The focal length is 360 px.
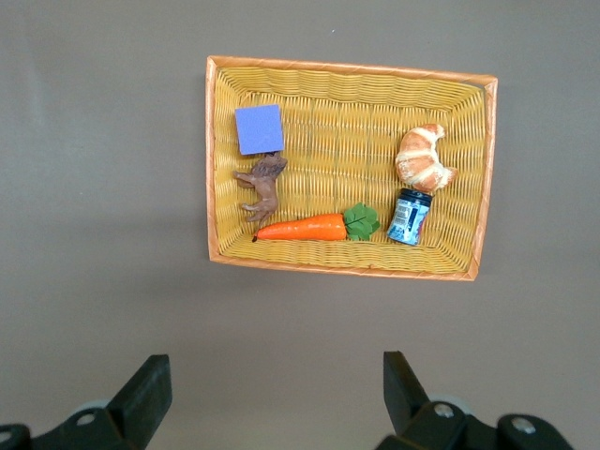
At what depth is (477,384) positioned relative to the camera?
610 mm

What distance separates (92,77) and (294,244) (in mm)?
398

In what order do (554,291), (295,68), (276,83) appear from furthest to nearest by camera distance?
(554,291), (276,83), (295,68)

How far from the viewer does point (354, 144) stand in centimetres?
55.3

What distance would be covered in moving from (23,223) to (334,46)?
0.560 metres

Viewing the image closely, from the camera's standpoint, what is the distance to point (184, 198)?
570 millimetres

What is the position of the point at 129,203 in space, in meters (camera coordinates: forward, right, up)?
(0.571, -0.272, 0.036)

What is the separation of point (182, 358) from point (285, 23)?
0.554 metres

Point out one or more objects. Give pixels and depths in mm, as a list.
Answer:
- yellow basket (328,103): 542 mm

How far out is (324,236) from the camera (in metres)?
0.555

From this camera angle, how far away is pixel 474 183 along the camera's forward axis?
520 millimetres

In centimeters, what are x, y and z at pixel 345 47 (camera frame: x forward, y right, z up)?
(53.6, 6.4, 26.6)

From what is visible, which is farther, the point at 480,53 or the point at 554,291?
the point at 554,291

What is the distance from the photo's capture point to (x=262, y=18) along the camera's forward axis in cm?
53.1

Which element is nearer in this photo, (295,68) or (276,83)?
(295,68)

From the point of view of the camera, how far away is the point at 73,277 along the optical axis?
0.587 metres

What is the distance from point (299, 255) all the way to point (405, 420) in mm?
426

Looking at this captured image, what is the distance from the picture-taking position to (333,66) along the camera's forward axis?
1.552 ft
